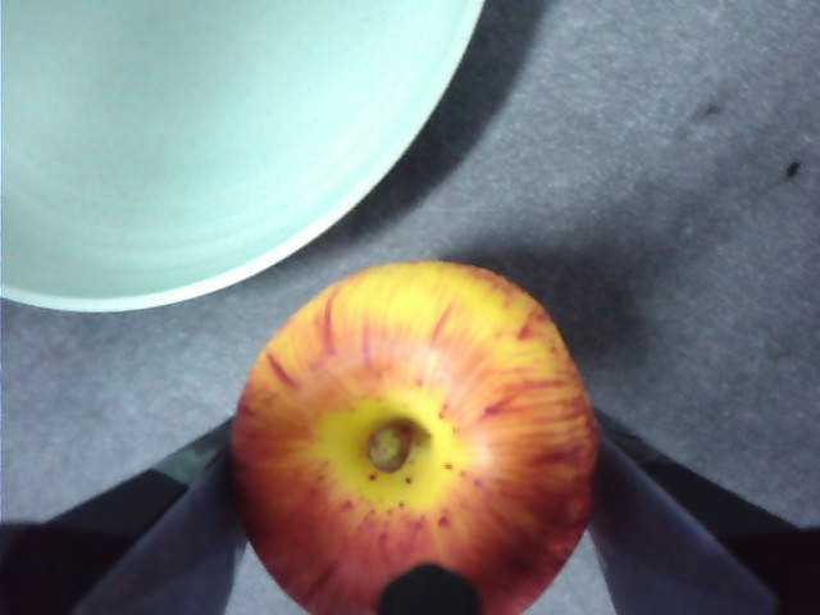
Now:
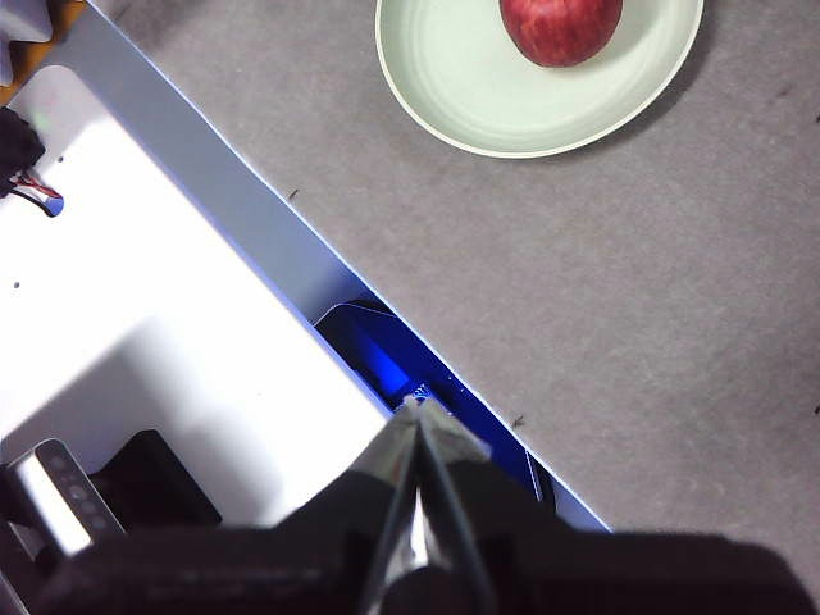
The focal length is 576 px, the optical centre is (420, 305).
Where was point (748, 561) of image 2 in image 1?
on the gripper
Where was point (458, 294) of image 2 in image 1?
hidden
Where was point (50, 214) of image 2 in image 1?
out of view
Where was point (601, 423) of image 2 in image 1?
out of view
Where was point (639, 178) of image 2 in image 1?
hidden
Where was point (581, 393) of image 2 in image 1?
out of view
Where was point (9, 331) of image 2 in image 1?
out of view
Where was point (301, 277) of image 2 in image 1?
hidden
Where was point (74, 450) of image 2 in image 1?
out of view
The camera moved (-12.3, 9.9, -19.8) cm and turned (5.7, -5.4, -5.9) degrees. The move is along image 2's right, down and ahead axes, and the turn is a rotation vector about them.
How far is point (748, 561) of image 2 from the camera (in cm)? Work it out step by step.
Same point in image 1: it moves with the camera, so can't triangulate
Estimated depth ≈ 5.5 cm
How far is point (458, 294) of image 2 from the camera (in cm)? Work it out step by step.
Same point in image 1: hidden, so can't triangulate
Estimated depth ≈ 37.3 cm
